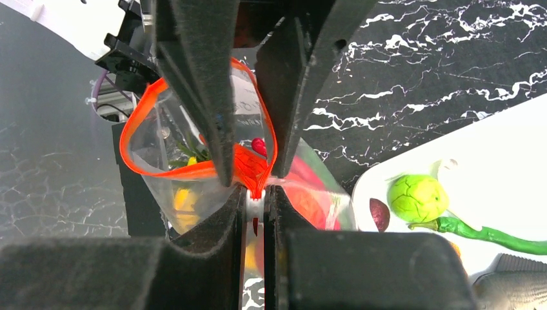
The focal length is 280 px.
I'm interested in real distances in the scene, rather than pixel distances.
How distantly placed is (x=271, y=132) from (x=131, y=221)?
0.33 meters

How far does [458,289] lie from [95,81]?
1.756 feet

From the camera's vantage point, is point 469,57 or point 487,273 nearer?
point 487,273

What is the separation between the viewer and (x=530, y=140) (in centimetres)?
44.0

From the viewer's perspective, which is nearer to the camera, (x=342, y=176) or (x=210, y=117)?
(x=210, y=117)

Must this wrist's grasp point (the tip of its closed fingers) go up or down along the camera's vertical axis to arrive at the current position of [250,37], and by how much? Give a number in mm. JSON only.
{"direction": "up", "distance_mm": 83}

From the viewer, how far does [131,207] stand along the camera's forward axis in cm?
39.9

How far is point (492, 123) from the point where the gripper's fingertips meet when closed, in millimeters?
285

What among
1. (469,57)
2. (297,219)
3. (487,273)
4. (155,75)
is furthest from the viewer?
(469,57)

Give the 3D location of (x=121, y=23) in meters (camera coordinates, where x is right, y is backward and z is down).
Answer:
(-0.164, -0.299, -0.145)

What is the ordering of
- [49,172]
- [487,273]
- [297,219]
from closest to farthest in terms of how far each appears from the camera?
[297,219] → [487,273] → [49,172]

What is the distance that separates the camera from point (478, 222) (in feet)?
1.29

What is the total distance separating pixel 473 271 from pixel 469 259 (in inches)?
0.65

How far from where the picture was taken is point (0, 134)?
0.42 metres

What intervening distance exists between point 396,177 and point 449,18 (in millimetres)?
333

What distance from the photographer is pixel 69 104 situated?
43.6 centimetres

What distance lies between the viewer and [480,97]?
465 millimetres

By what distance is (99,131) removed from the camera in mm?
426

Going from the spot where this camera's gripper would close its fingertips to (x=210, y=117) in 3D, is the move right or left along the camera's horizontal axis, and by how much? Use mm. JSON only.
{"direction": "left", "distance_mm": 19}

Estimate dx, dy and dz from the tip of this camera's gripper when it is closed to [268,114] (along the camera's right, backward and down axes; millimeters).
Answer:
(5, -13, -42)

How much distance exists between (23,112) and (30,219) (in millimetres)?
169

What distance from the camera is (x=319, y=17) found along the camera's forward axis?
11.0cm

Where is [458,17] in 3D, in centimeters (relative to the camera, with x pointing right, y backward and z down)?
(33.6, -50.3, -25.5)

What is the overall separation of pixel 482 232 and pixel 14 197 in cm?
67.0

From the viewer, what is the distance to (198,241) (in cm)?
7.5

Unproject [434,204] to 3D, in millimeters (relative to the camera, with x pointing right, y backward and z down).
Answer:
(202, -350, 58)
